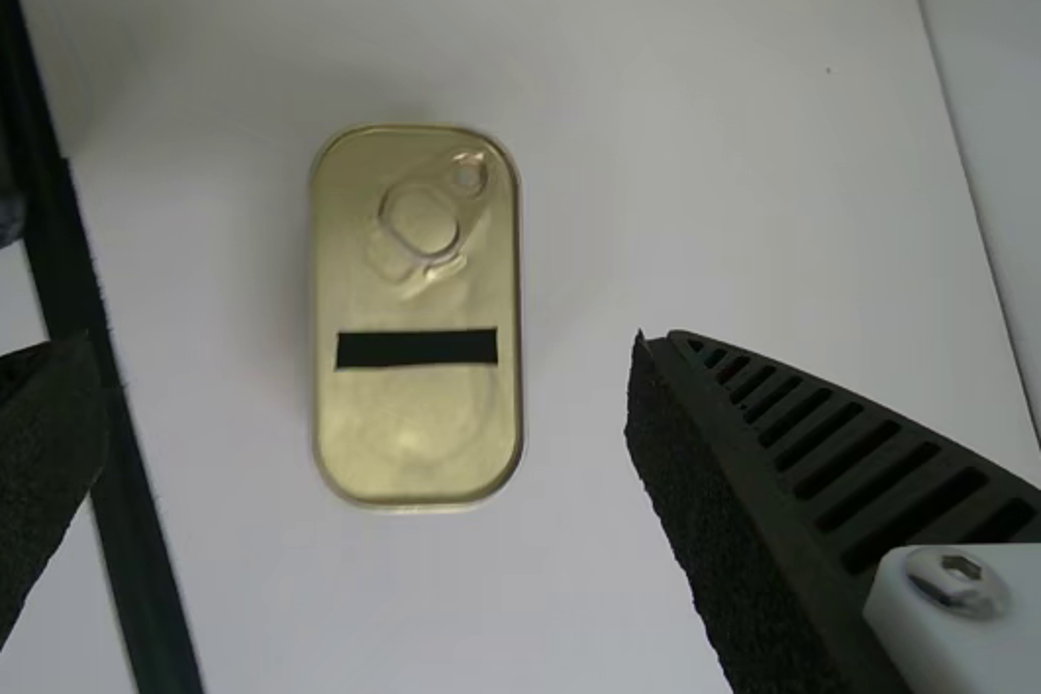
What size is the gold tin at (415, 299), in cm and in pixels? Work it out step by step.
Real size: about 9.6 cm
Endpoints: (413, 125), (419, 505)
Size in pixels = sqrt((419 - 413)^2 + (505 - 125)^2) = 380 px
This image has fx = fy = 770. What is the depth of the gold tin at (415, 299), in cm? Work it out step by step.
Distance = focal length * real size / size in pixels = 770 * 9.6 / 380 = 19.5 cm
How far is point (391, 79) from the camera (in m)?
0.249
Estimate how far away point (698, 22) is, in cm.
26.5
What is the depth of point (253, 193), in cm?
24.2
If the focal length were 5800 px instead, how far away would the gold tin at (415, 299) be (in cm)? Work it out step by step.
Distance = focal length * real size / size in pixels = 5800 * 9.6 / 380 = 146.5 cm
